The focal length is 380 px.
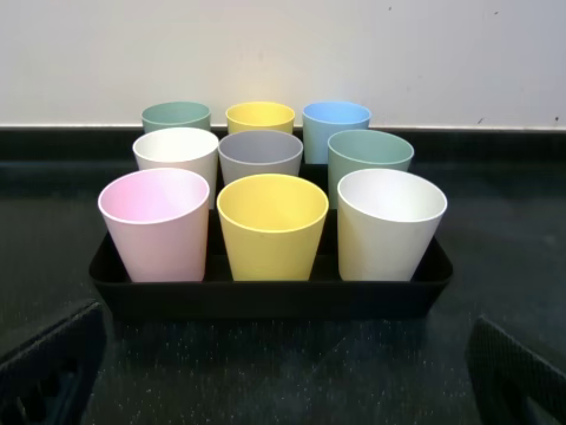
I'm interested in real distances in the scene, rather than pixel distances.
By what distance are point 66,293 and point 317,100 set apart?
336mm

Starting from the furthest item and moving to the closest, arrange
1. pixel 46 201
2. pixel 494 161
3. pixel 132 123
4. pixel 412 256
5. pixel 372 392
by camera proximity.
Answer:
1. pixel 494 161
2. pixel 132 123
3. pixel 46 201
4. pixel 412 256
5. pixel 372 392

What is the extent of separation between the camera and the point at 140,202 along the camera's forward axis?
281 millimetres

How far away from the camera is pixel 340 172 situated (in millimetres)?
336

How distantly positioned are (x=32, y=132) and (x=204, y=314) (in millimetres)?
349

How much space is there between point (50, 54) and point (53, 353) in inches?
17.90

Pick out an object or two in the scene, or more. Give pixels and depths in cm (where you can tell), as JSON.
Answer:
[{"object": "tray", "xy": [269, 294], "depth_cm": 26.7}, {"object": "cups", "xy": [274, 224]}]

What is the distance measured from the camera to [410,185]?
0.290 metres

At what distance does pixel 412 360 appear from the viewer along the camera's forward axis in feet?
0.867

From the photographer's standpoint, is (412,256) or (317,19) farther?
(317,19)

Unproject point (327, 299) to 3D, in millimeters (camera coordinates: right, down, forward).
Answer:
(31, 62, 273)

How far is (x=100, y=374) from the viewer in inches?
9.60

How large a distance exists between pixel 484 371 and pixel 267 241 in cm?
16.1

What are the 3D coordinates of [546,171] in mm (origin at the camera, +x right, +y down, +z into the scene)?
(348, -54, 517)

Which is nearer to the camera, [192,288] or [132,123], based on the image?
[192,288]

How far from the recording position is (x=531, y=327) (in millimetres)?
289

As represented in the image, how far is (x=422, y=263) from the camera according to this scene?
0.314 m

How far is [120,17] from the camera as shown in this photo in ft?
1.322
